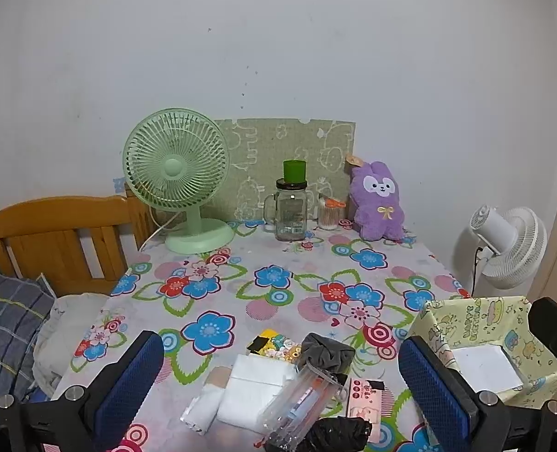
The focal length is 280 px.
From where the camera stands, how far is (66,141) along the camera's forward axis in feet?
2.121

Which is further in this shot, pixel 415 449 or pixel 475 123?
pixel 475 123

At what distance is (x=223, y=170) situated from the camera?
55.0 centimetres

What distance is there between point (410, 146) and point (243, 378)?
2.446ft

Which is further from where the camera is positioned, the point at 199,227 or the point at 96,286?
the point at 96,286

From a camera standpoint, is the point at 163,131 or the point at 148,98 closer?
the point at 163,131

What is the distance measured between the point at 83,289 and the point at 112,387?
0.984 meters

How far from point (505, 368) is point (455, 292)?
0.679 ft

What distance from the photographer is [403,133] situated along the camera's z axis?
0.726 metres

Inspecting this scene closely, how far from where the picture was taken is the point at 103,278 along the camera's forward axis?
0.810 metres

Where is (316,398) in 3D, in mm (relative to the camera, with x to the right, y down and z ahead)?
(39, 173, 246)

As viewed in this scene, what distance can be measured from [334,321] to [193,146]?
0.393 m

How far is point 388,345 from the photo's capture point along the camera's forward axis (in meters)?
0.362

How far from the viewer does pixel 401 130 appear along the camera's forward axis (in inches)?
28.43

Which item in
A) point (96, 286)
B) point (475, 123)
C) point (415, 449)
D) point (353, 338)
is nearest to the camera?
point (415, 449)

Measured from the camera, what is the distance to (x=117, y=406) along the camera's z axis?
64 millimetres

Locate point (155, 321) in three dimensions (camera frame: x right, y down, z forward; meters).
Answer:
(-0.200, 0.150, 0.408)

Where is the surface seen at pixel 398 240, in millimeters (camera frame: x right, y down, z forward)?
(308, 34, 681)

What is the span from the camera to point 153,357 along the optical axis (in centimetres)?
9.4

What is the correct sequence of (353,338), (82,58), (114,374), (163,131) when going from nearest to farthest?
1. (114,374)
2. (353,338)
3. (163,131)
4. (82,58)

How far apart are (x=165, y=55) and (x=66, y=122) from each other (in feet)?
1.165

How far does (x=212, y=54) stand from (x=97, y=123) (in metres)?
0.368

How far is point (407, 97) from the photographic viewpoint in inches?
26.95
